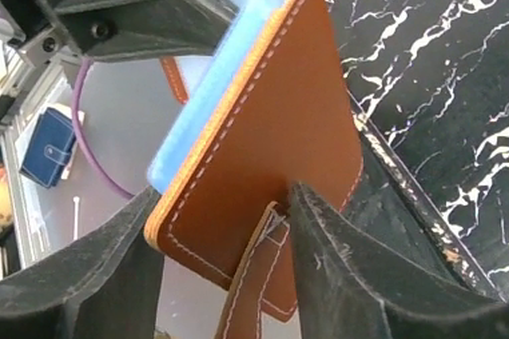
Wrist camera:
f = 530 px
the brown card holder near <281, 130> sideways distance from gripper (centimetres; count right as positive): 1.4
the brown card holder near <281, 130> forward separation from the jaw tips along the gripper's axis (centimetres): 0.6
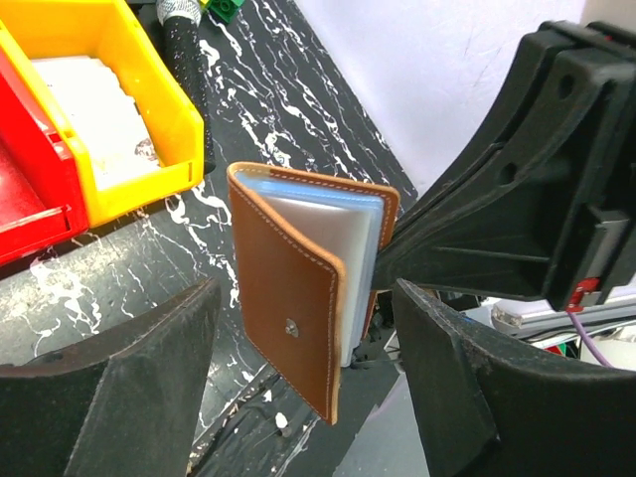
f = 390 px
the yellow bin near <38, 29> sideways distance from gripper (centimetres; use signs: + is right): -22.9
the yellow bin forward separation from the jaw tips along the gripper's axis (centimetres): 26.3
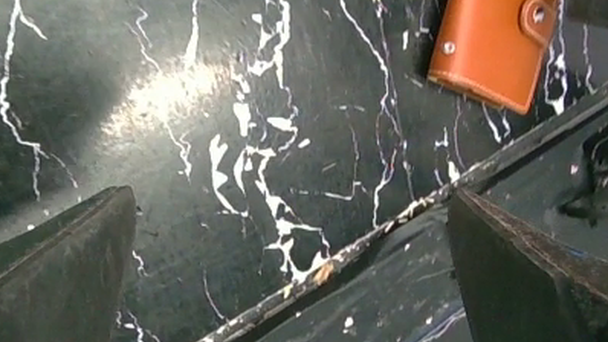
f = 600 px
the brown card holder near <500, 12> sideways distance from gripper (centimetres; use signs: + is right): 10.9
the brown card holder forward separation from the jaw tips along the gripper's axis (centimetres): 16.9
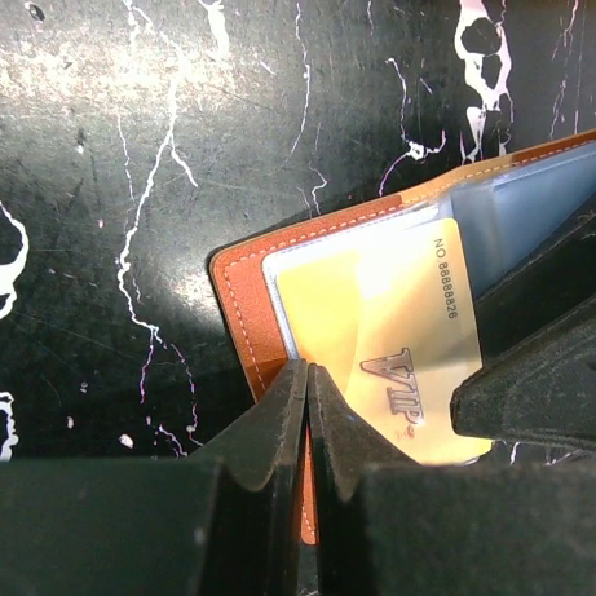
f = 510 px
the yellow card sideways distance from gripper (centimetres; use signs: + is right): 2.2
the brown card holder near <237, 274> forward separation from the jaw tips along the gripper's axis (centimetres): 1.3
